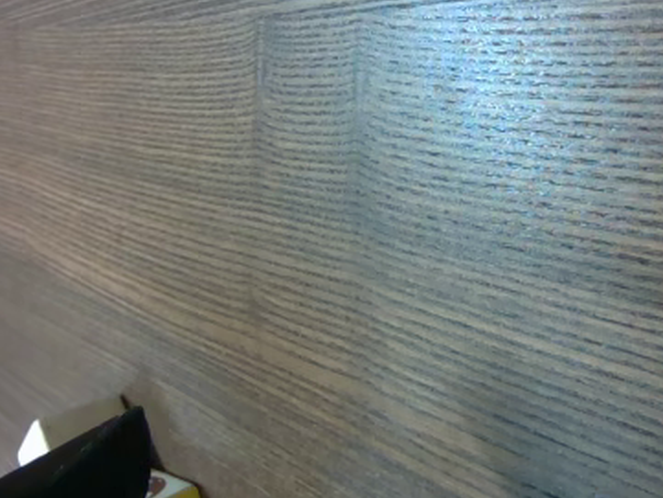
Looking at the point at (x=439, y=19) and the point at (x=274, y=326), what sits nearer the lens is the point at (x=439, y=19).
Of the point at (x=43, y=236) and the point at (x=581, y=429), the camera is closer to the point at (x=581, y=429).
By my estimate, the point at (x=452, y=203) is 11.8 cm from the camera.
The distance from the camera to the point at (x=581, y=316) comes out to 10.2 cm.
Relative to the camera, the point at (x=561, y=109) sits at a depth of 9.9 cm.
